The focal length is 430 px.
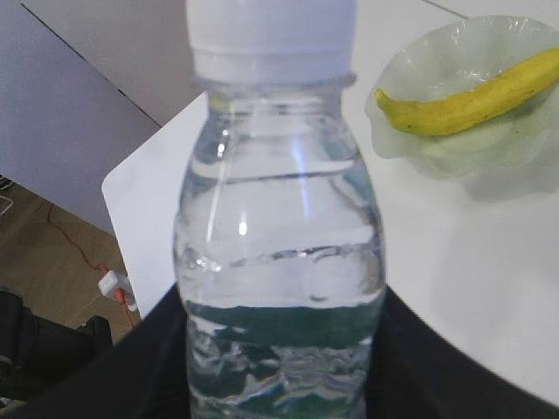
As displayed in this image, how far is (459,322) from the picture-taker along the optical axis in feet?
1.328

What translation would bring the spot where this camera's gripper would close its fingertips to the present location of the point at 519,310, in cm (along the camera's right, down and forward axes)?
(21.3, 8.1, 26.4)

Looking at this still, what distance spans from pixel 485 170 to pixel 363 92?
205 mm

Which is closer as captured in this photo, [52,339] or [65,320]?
[52,339]

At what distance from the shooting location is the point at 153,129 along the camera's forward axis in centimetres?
130.9

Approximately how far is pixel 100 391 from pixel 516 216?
1.451 feet

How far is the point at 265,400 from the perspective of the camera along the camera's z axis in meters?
0.077

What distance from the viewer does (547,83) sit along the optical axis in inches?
16.39

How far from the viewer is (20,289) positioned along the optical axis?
185.8 cm

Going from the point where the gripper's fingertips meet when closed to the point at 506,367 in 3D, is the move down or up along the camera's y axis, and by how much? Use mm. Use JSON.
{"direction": "down", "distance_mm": 126}

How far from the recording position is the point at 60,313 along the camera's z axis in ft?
5.354

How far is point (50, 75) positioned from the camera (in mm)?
1086

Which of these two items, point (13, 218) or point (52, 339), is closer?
point (52, 339)

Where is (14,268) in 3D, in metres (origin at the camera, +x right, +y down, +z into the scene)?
(-1.219, 0.351, 1.973)

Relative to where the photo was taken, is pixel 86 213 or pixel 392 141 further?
pixel 86 213

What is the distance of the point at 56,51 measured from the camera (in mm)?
1073

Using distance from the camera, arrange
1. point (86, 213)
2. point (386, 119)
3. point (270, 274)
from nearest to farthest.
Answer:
point (270, 274), point (386, 119), point (86, 213)

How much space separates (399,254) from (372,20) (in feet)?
1.255

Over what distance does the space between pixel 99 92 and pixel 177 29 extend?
276 millimetres

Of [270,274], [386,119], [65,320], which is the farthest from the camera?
[65,320]

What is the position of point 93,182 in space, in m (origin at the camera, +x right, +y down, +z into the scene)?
(-0.557, -0.028, 1.274)

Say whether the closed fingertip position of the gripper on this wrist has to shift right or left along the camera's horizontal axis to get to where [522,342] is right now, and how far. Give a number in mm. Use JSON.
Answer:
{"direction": "right", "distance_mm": 209}

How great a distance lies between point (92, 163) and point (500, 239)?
112.9 cm

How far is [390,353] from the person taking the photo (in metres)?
0.078

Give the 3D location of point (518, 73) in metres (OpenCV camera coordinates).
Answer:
(0.231, -0.115, 0.422)

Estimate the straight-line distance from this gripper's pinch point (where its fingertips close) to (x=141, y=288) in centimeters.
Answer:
53.0

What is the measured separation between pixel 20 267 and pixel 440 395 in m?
2.252
